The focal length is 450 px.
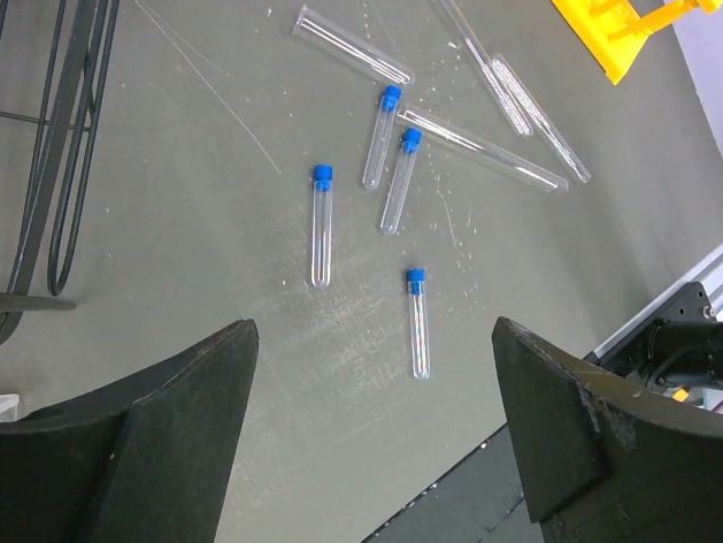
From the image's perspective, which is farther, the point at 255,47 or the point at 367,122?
the point at 367,122

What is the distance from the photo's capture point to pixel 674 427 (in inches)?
2.36

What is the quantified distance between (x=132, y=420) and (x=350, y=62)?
333 millimetres

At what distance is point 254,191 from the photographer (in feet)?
1.02

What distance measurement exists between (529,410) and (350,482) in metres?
0.24

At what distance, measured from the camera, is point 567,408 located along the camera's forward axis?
9.0 cm

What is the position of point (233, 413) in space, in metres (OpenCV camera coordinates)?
(-0.036, 0.040, 0.126)

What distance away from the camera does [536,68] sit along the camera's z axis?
427mm

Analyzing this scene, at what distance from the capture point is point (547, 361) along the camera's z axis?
0.10 meters

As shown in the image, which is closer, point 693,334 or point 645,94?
point 693,334

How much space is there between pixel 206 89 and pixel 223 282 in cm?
13.2

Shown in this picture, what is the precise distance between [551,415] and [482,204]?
309mm

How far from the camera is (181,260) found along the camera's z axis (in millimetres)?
290

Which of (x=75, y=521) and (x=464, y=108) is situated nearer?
(x=75, y=521)

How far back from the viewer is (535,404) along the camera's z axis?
0.11 metres

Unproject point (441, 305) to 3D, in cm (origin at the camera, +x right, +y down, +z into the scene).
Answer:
(6.5, 2.7, 36.3)

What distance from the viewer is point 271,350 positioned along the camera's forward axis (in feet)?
1.01

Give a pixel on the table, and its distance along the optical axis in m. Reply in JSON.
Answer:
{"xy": [374, 330], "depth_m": 0.338}
